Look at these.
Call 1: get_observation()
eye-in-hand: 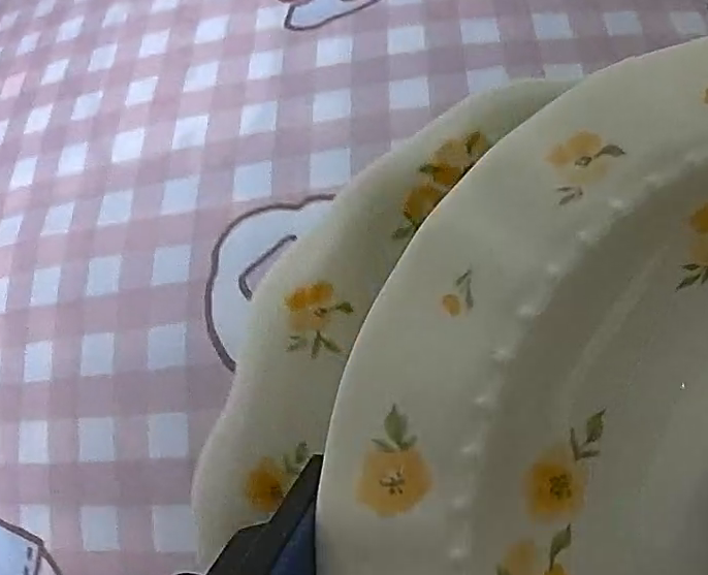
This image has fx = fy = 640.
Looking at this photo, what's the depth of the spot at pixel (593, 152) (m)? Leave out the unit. 0.102
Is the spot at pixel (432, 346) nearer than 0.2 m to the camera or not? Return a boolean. True
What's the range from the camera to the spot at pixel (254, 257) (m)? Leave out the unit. 0.175
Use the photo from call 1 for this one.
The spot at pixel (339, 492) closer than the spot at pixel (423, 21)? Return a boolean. True
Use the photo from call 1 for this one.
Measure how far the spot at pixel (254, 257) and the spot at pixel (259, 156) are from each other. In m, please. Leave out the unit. 0.034
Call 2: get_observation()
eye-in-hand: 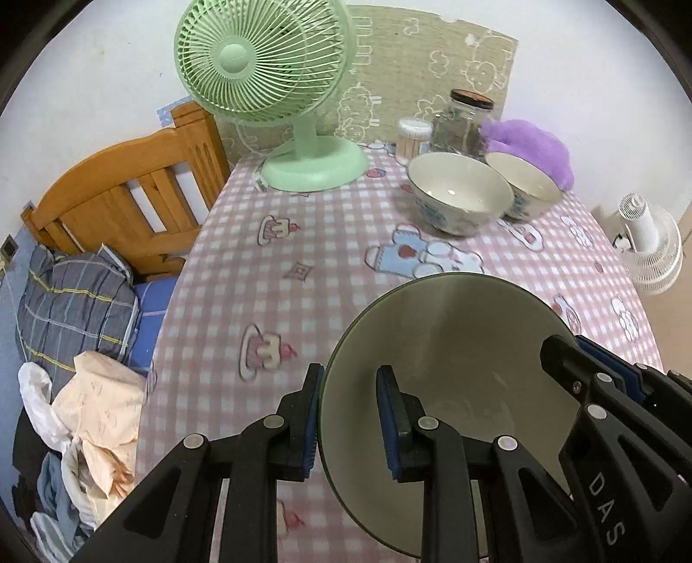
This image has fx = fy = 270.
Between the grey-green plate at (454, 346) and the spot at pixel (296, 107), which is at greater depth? spot at pixel (296, 107)
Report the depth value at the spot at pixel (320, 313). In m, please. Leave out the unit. 0.244
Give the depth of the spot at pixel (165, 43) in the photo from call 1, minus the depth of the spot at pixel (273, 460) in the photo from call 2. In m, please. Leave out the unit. 0.159
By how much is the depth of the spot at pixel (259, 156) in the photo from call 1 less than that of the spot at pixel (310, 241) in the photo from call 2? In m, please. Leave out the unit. 0.104
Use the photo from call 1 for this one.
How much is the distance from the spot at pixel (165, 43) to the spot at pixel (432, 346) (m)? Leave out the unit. 0.181
